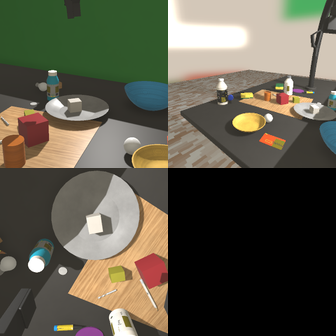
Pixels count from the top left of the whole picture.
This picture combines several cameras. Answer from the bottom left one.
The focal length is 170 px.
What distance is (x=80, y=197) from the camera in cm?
37.1

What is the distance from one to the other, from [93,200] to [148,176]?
0.135 m

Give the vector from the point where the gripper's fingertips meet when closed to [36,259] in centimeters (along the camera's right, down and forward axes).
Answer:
(-10.0, -2.2, 19.0)

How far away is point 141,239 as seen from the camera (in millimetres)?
421

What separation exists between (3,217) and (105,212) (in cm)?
23.5

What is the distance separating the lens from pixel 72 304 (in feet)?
1.602

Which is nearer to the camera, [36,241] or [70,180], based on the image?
[70,180]

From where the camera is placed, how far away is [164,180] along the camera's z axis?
37.2cm

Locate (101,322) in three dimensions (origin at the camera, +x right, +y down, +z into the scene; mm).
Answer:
(56, 222, 520)

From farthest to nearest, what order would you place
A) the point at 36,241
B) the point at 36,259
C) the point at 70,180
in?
the point at 36,241, the point at 70,180, the point at 36,259

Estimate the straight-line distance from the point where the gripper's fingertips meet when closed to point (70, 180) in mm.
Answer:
286

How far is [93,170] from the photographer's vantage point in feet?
1.174

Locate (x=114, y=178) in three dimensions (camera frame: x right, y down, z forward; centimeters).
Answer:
(6.4, -15.5, 34.7)

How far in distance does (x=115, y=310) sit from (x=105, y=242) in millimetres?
223

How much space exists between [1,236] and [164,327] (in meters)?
0.567

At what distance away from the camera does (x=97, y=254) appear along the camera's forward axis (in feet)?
1.354

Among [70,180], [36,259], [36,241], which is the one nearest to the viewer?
[36,259]

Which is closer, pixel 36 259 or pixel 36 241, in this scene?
pixel 36 259

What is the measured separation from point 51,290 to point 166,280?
305mm

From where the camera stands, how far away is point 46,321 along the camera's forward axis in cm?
50.6

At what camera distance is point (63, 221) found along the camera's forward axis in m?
0.383

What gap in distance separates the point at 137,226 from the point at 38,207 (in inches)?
9.20

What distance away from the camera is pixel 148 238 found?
1.381 ft

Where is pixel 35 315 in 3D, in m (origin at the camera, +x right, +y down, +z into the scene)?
(-0.144, 0.188, 0.496)
